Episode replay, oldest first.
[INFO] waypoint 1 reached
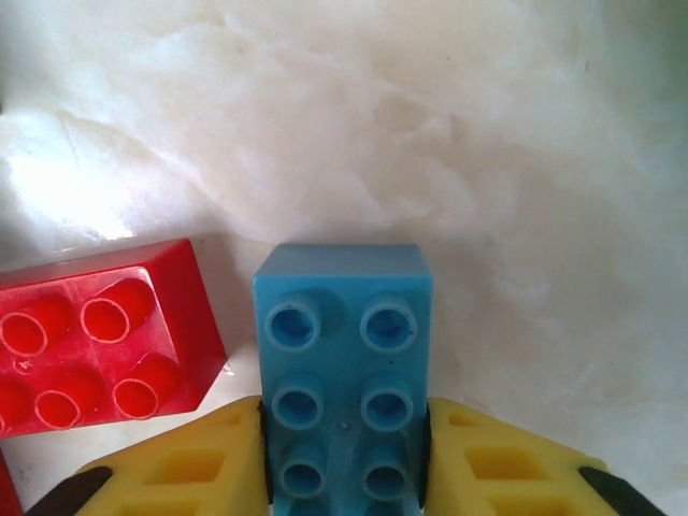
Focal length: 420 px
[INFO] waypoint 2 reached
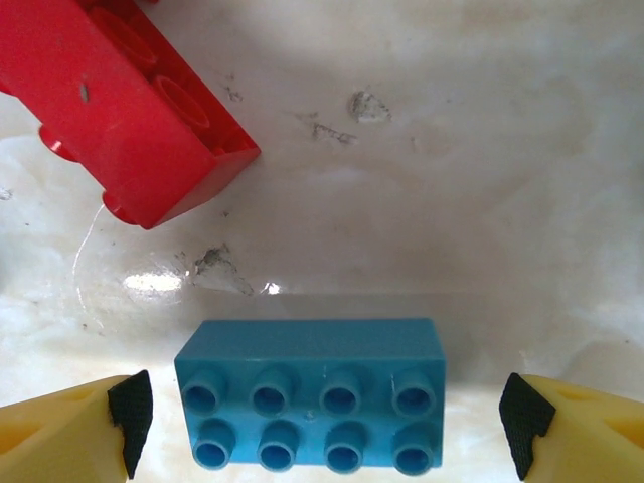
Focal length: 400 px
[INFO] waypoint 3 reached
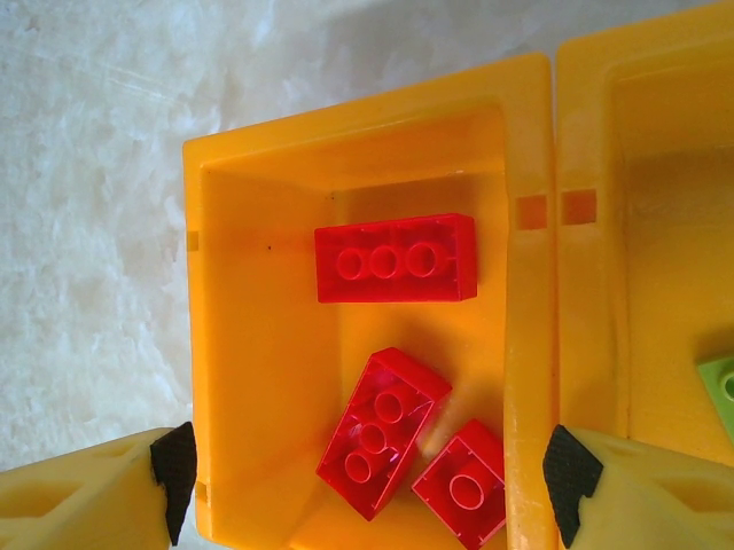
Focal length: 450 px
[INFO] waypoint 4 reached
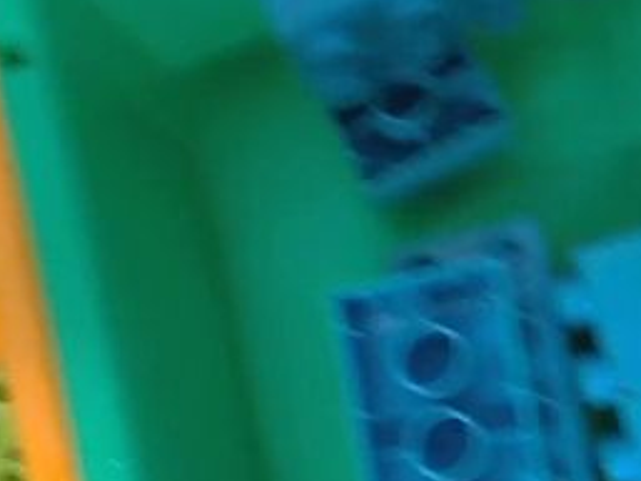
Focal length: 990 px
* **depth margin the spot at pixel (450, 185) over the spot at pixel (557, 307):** 3 cm
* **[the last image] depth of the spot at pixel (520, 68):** 23 cm
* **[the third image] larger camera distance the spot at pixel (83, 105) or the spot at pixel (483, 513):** The spot at pixel (83, 105)
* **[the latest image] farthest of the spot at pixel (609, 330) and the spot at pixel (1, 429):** The spot at pixel (1, 429)
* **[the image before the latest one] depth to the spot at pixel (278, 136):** 14 cm
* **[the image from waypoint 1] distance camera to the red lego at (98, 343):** 8 cm
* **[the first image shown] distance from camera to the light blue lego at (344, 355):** 8 cm
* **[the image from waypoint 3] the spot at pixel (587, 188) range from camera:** 9 cm
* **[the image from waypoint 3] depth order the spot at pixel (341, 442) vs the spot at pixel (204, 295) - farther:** The spot at pixel (341, 442)
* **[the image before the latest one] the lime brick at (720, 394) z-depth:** 14 cm
